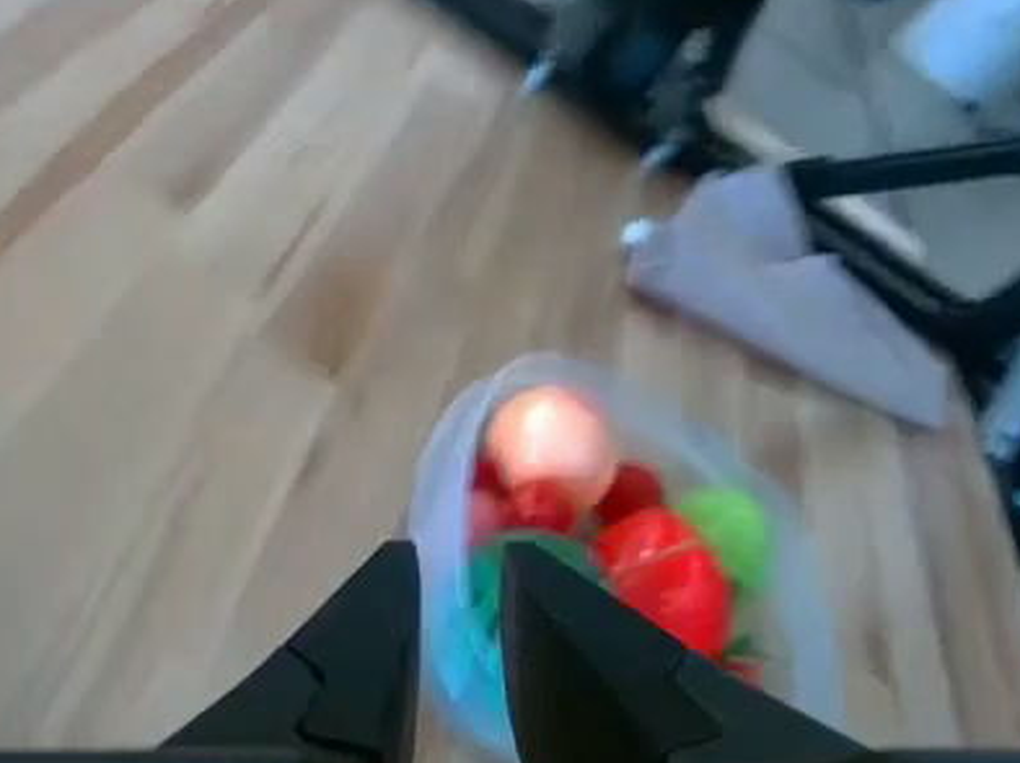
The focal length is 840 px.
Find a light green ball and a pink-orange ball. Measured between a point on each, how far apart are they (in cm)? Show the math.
Light green ball: at (720, 510), depth ≈ 34.0 cm
Pink-orange ball: at (550, 443), depth ≈ 31.4 cm
Difference in the image plane ≈ 7.9 cm
Depth difference = 34.0 - 31.4 = 2.6 cm
Total distance = √(difference in the image plane² + depth difference²) = √(7.9² + 2.6²) = 8.3 cm
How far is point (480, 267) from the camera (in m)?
0.444
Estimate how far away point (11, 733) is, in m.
0.225
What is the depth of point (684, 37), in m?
0.576
